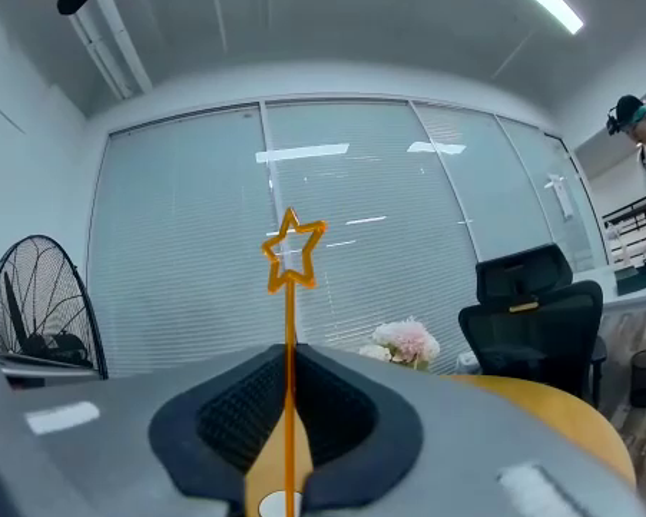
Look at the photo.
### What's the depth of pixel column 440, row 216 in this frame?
Maybe 121 cm.

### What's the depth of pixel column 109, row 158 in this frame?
Maybe 91 cm.

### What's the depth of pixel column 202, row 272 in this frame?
Maybe 92 cm.

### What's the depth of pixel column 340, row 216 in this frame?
Maybe 109 cm.

